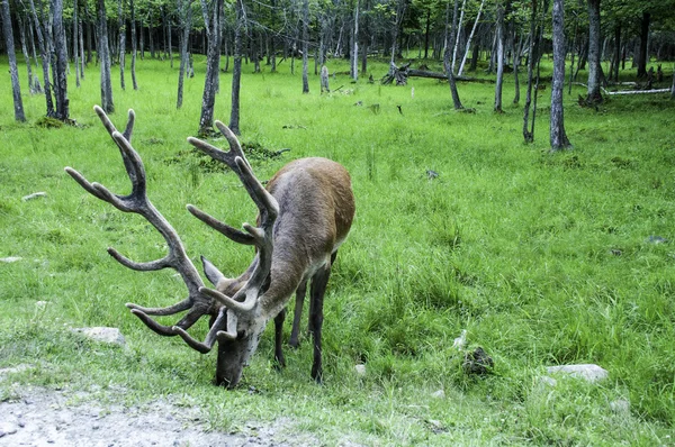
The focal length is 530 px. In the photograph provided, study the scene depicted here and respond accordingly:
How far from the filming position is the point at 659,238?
7.29m

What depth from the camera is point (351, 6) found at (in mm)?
46219

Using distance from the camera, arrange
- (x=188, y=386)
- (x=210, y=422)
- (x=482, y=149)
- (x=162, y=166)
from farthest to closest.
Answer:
1. (x=482, y=149)
2. (x=162, y=166)
3. (x=188, y=386)
4. (x=210, y=422)

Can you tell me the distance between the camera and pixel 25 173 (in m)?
10.6

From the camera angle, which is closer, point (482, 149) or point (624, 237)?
point (624, 237)

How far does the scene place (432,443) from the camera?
3053mm

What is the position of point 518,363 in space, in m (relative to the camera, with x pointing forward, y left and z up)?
(4.80, -1.62, -1.26)

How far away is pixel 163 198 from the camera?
9250 mm

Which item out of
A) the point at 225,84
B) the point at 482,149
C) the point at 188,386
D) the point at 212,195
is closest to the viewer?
the point at 188,386

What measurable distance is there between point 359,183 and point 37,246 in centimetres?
559

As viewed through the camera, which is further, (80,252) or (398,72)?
(398,72)

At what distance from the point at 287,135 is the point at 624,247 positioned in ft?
31.8

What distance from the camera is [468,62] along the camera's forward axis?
1873 inches

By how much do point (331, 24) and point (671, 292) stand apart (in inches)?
1934

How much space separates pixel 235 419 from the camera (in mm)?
3029

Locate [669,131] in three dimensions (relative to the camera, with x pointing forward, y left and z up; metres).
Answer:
(15.28, -9.50, 2.62)

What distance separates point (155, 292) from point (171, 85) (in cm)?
2602

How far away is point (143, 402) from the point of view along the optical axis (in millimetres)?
3145

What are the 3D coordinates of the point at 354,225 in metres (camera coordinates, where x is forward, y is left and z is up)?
(8.16, -0.27, -0.03)

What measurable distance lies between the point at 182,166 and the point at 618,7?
22455mm

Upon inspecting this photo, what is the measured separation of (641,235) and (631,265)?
1.23 metres

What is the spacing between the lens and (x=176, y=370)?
392cm

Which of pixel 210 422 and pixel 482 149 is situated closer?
pixel 210 422
